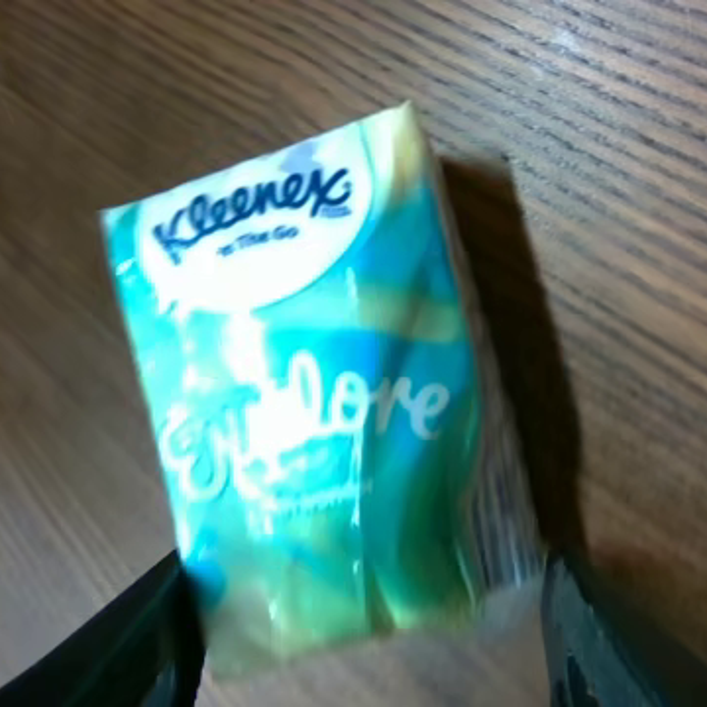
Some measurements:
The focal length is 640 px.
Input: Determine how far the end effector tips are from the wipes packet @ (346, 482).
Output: Looks like 0.023 metres.
